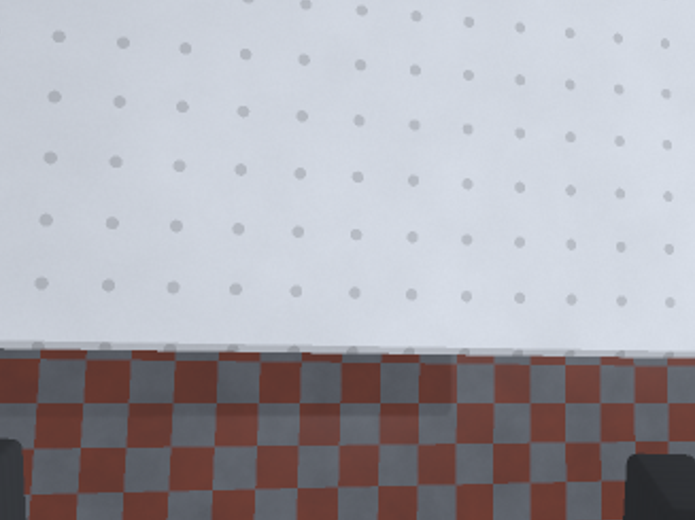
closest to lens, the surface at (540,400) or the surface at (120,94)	the surface at (120,94)
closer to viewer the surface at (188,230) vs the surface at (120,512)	the surface at (188,230)
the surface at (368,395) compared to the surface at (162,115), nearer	the surface at (162,115)
